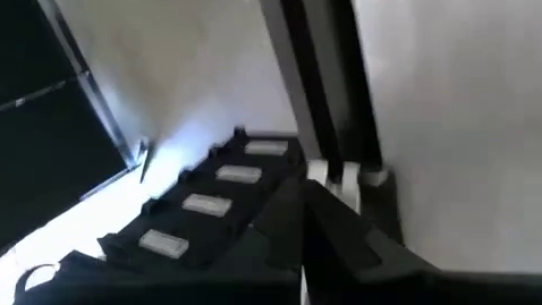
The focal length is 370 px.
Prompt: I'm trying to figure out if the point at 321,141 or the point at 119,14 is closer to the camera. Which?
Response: point at 321,141

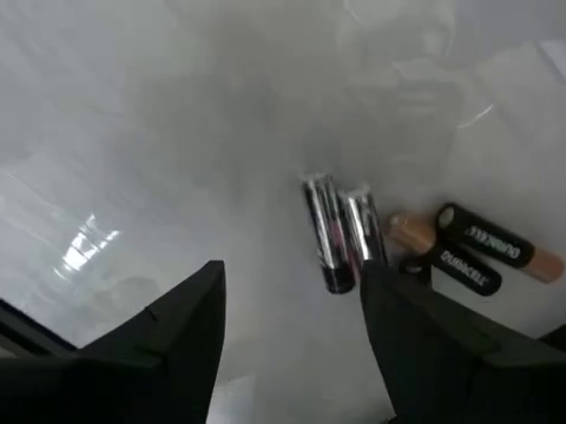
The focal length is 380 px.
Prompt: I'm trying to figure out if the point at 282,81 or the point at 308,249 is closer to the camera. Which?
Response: point at 282,81

